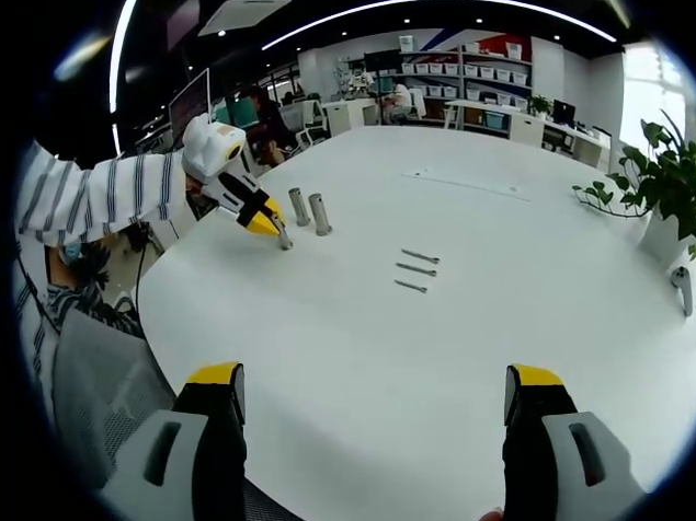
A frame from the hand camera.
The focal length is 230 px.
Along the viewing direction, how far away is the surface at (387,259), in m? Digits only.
0.295
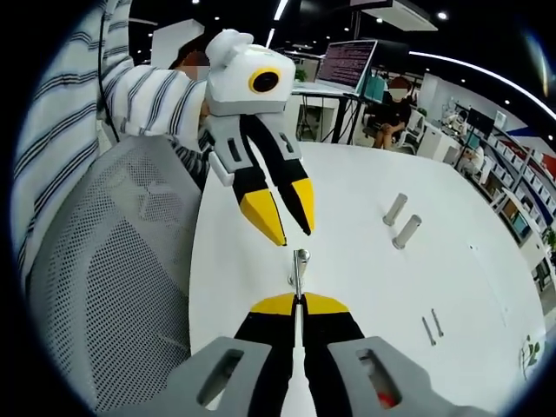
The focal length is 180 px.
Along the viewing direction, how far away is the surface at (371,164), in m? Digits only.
0.491
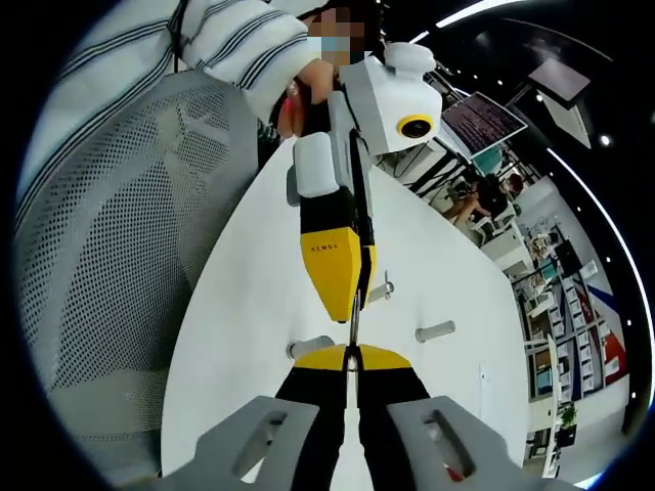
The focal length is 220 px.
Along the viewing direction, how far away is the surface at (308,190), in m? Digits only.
0.102
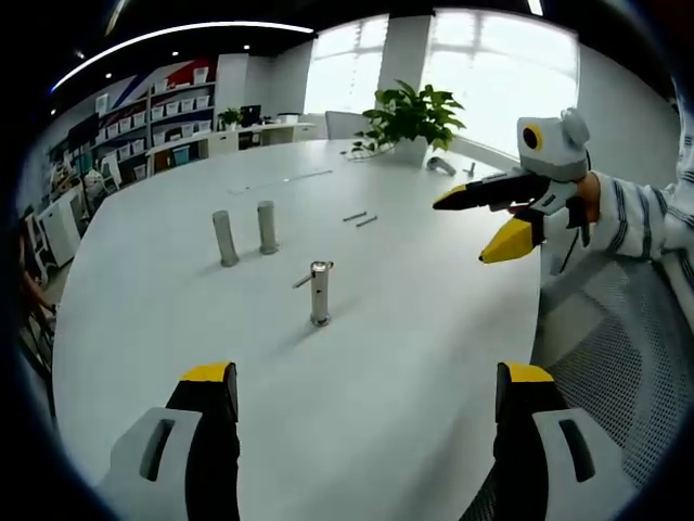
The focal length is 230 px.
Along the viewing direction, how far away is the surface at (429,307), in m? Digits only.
0.234
